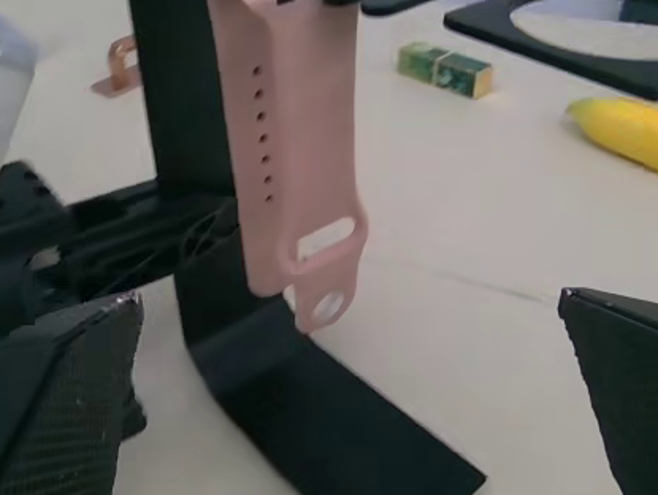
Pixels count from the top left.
Operator: In this picture, how far from the camera is the spot at pixel [577, 324]? Tell me briefly.
Robot: About 10.1 centimeters.
Operator: What is the distance between the camera and the black stand seen at [305, 408]? Tell me briefly.
Robot: About 24.8 centimeters from the camera.
Operator: Which is closer to the camera if you compare the spot at pixel [154, 89] and the spot at pixel [636, 175]? Tell me briefly.
Robot: Going with the spot at pixel [154, 89].
Operator: Which is closer: the spot at pixel [427, 88], the spot at pixel [422, 473]? Tell me briefly.
Robot: Looks like the spot at pixel [422, 473].
Operator: How much distance separates the camera from the spot at pixel [370, 368]? Tell me briefly.
Robot: 26.9 centimeters.
